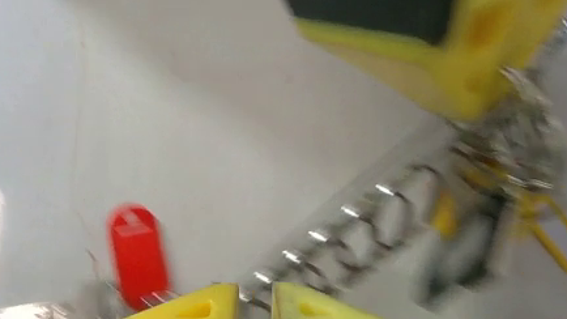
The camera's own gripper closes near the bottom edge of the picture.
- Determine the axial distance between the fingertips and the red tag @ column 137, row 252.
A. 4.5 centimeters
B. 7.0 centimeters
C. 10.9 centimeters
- C.
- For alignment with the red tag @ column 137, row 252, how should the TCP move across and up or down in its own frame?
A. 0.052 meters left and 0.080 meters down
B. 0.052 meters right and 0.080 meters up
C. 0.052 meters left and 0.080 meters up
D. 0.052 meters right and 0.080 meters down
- A.
